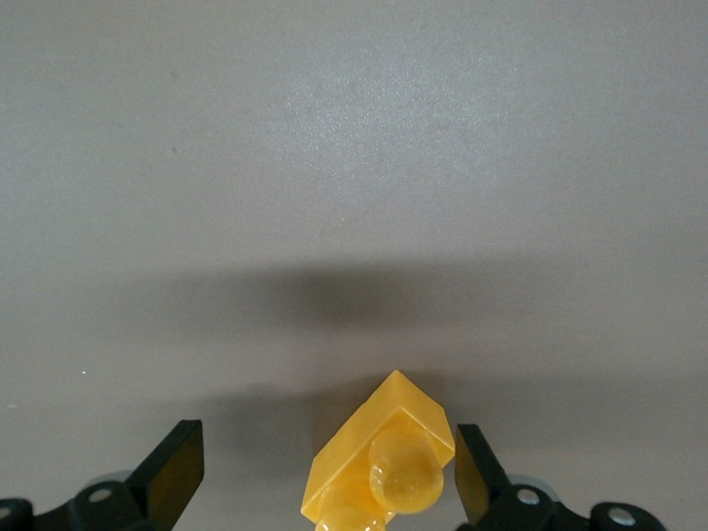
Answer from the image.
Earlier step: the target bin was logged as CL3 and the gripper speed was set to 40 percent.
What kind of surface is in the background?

A plain, smooth grey surface

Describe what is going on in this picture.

Two black gripper fingers at the bottom of the view are on either side of a yellow plastic block with round studs. Behind them is a plain grey surface with soft shadows and a few tiny specks. Nothing else is lying on it.

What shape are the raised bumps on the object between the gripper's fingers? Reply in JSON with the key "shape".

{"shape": "round"}

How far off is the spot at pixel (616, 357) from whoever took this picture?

19.4 cm

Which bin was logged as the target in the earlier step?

CL3

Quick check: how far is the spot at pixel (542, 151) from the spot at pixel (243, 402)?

17.6 cm

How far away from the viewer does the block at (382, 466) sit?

14.0 cm

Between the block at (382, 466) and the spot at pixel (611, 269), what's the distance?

13.2 cm

